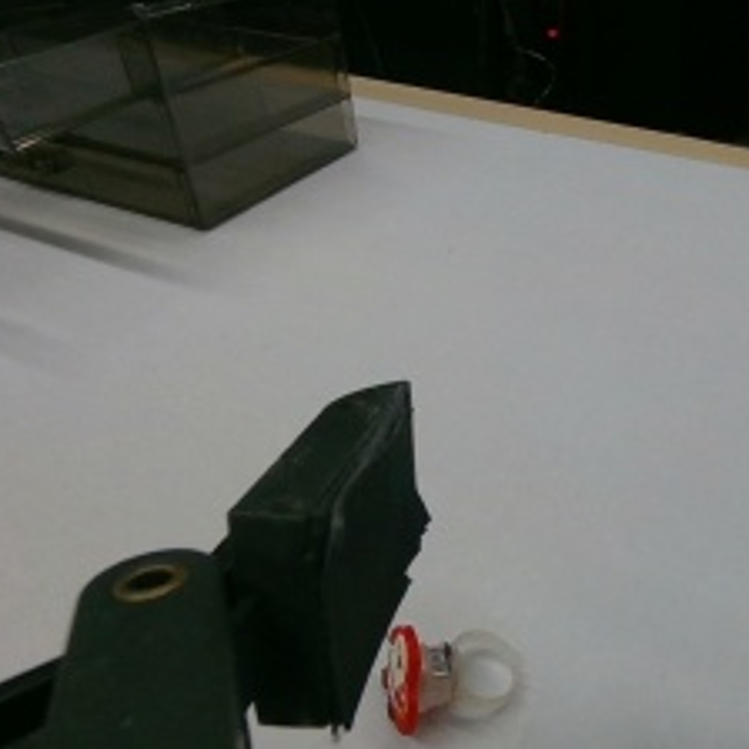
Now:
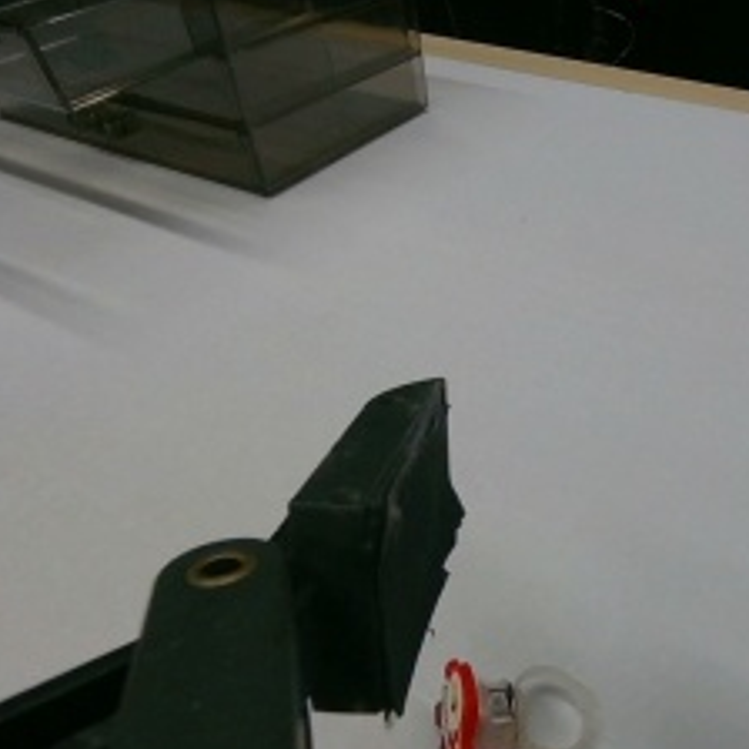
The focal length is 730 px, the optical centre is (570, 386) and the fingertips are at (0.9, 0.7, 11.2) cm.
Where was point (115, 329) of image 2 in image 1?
[55, 356]
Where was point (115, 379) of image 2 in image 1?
[59, 402]
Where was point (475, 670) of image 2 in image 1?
[417, 631]
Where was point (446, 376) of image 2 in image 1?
[410, 379]
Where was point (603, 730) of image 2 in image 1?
[531, 682]
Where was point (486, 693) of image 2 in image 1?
[427, 652]
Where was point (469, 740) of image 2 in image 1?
[414, 690]
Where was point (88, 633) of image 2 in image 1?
[49, 630]
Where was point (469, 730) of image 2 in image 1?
[413, 682]
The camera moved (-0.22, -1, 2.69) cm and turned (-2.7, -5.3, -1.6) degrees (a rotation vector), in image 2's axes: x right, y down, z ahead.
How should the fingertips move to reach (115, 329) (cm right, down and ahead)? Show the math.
In image 1: (55, 356)
Lens distortion: small
Corrected for the turn = (55, 356) rotated by (2.7, 5.3, 1.6) degrees = (150, 311)
Disparity in x = 150 - 115 = 35 px
Pixels from centre = 150 - 570 = -420 px
Depth = (focal length * move right - pixels from centre * move ahead) / disparity = (730 * (-0.22) - (-420) * 2.69) / 35 = (-160.6 - (-1129.8)) / 35 = 969.2 / 35 = 27.7 cm
Right of the camera = (x - centre x) * depth / focal length = (115 - 570) * 27.7 / 730 = -17.3 cm
Down from the camera = (y - centre y) * depth / focal length = (329 - 386) * 27.7 / 730 = -2.2 cm
Offset = (right, down, depth) - fingertips = (-17.3, -2.2, 27.7) - (0.9, 0.7, 11.2) = (-18.2, -2.9, 16.5) cm
Would closing now pinch that exact spot? no
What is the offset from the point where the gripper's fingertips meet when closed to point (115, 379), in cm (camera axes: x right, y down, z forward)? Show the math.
In image 1: (59, 402)
Lens distortion: small
Corrected for the turn = (59, 402) rotated by (2.7, 5.3, 1.6) degrees = (154, 355)
Disparity in x = 154 - 115 = 39 px
Pixels from centre = 154 - 570 = -416 px
Depth = (focal length * move right - pixels from centre * move ahead) / disparity = (730 * (-0.22) - (-416) * 2.69) / 39 = (-160.6 - (-1119.04)) / 39 = 958.44 / 39 = 24.6 cm
Right of the camera ≈ -15.5 cm
Down from the camera ≈ -0.3 cm
Offset = (right, down, depth) - fingertips = (-15.5, -0.3, 24.6) - (0.9, 0.7, 11.2) = (-16.4, -1.0, 13.4) cm
Would closing now pinch that exact spot? no
